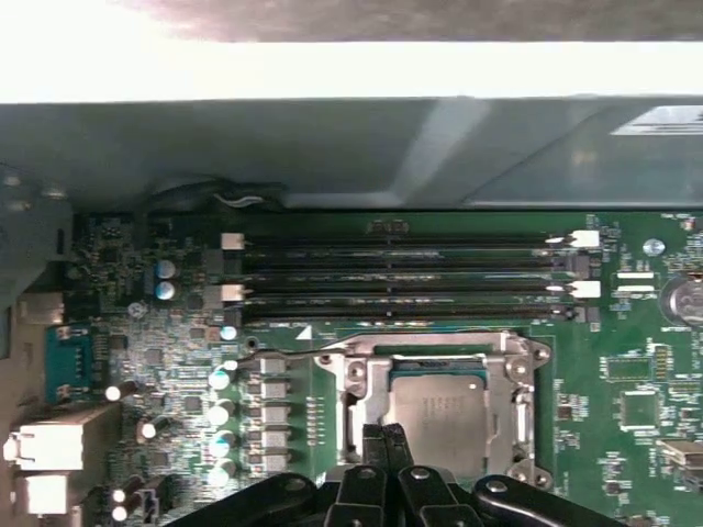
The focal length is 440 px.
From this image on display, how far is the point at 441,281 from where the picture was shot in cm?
18.8

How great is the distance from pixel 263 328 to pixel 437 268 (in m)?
0.080

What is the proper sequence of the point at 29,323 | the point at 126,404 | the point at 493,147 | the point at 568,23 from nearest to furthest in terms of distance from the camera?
the point at 568,23
the point at 493,147
the point at 29,323
the point at 126,404

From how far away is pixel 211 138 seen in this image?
0.112 m

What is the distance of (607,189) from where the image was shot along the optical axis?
154 mm

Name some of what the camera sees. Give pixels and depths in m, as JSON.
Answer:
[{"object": "motherboard", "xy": [166, 363], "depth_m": 0.189}, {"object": "cpu cover", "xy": [526, 412], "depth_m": 0.183}]

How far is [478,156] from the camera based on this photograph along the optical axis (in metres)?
0.115

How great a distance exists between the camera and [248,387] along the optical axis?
0.188 m

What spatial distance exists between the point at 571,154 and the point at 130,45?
104 millimetres

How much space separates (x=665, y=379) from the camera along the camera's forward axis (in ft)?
0.629

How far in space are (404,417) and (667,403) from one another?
11.9 centimetres

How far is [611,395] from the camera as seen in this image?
19.1 cm

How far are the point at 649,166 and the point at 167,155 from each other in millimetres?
136

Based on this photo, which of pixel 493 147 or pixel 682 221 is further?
pixel 682 221

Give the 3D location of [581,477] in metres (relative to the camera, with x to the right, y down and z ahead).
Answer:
(0.102, 0.092, 0.190)

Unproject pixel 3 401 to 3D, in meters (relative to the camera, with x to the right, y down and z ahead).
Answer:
(-0.127, 0.048, 0.157)

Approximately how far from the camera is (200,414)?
0.188m

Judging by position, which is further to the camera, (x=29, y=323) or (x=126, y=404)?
(x=126, y=404)
